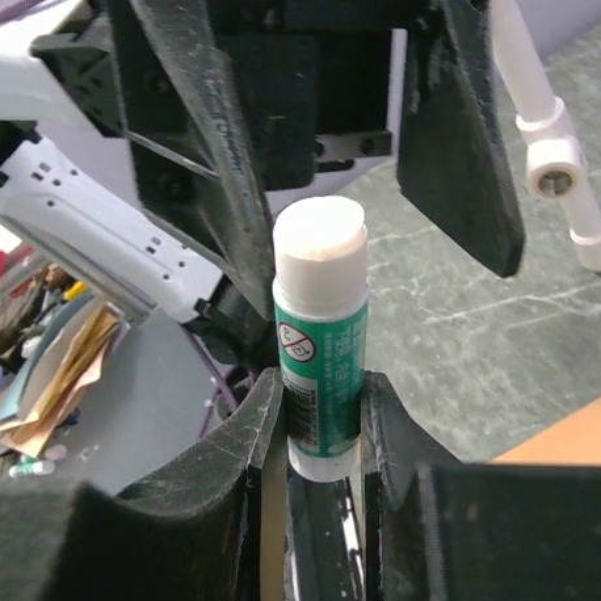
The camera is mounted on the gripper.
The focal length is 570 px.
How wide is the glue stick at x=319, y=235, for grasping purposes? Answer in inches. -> 0.7 inches
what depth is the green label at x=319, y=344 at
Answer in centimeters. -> 11.3 centimeters
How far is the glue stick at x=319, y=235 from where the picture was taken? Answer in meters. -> 0.102 meters
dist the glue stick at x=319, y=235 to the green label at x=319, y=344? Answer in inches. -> 0.9 inches
